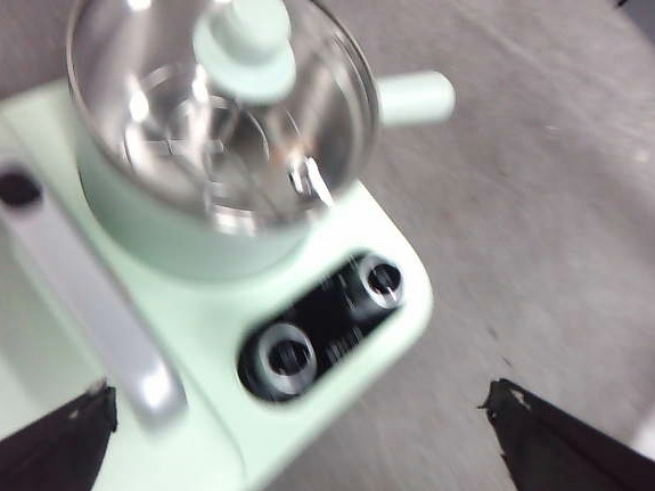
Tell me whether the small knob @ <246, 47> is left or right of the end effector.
Left
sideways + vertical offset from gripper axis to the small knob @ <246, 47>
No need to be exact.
Left by 0.03 metres / up by 0.08 metres
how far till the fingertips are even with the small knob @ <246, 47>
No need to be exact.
~0.15 metres
